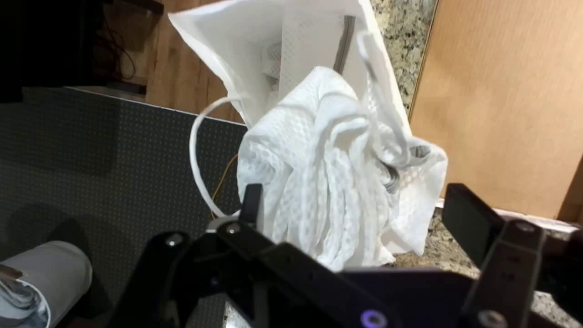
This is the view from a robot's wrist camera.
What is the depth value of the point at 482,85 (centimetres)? ~54.0cm
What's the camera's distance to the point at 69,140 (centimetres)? ~157.2cm
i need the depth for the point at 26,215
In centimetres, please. ~168.2cm
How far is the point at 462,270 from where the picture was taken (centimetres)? ~50.8cm
